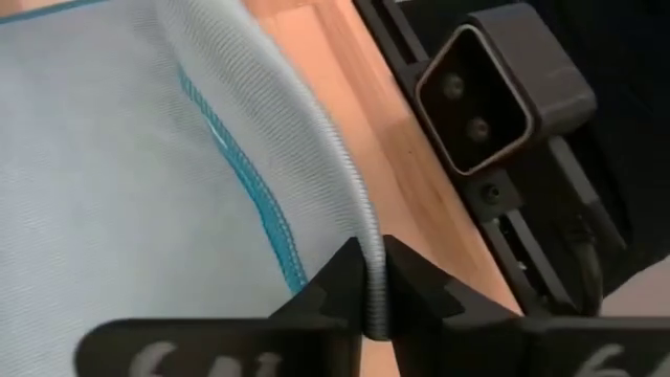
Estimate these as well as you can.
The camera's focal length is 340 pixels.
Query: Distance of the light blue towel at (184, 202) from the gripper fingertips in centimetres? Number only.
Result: 7.2
